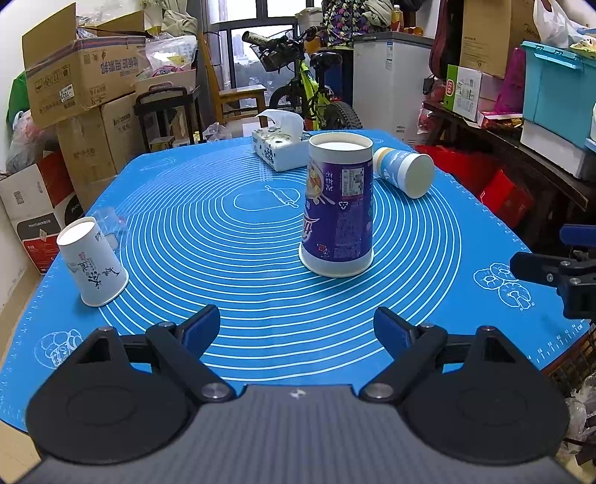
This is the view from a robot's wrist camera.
Question: Assuming the small white cup seen at (91, 260) stays put, should the blue-and-white cup seen at (403, 171) be carried down or up in the picture to reach it?
Answer: down

Question: Is the small white cup seen at (91, 260) positioned on the right or on the left of the tall purple paper cup seen at (338, 208), as seen in the image?
Answer: left

Question: With the tissue box seen at (281, 147) as the goal, is the required motion of the small white cup seen at (91, 260) to the left or to the right in the image?
Answer: right

Question: to bring the blue-and-white cup seen at (403, 171) to the tall purple paper cup seen at (338, 208), closer to camera or farther from camera?
Answer: closer

Question: Would carrying the blue-and-white cup seen at (403, 171) to the bicycle seen at (317, 93) move it farther from the camera or closer to the camera?
Answer: farther

Question: To bring the small white cup seen at (91, 260) over to the bicycle seen at (317, 93), does the robot need to move it down or up in the image?
Answer: up

